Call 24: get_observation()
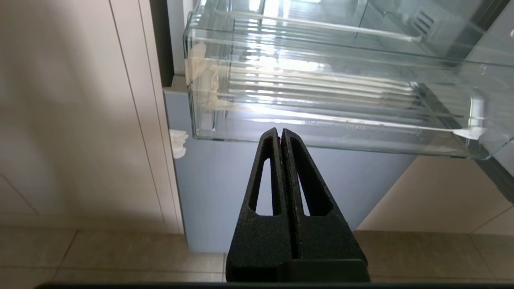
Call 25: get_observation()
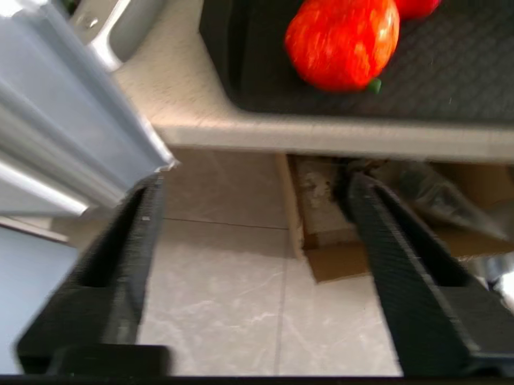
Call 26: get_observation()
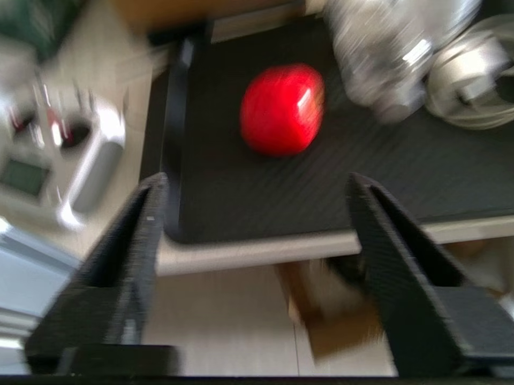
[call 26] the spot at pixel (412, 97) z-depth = 356 mm
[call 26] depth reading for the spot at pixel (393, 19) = 331 mm
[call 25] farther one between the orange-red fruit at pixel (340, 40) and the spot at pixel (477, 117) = the spot at pixel (477, 117)
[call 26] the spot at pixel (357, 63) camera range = 361 mm
